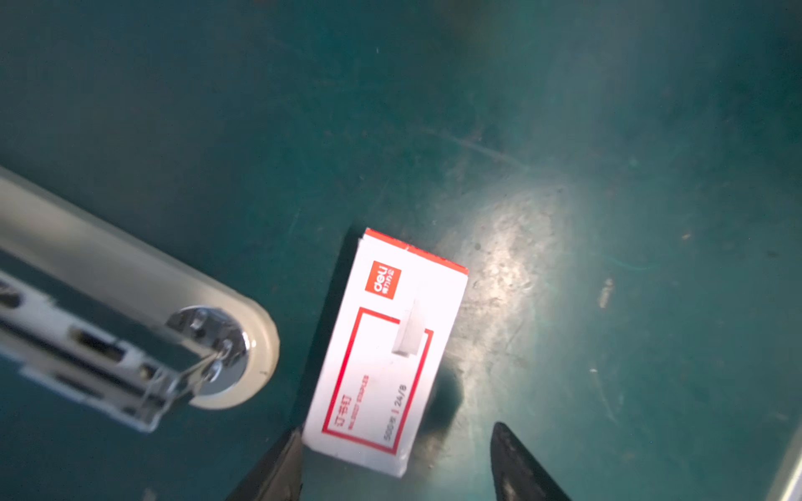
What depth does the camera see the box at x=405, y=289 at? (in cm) 9.3
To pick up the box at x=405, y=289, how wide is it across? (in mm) 37
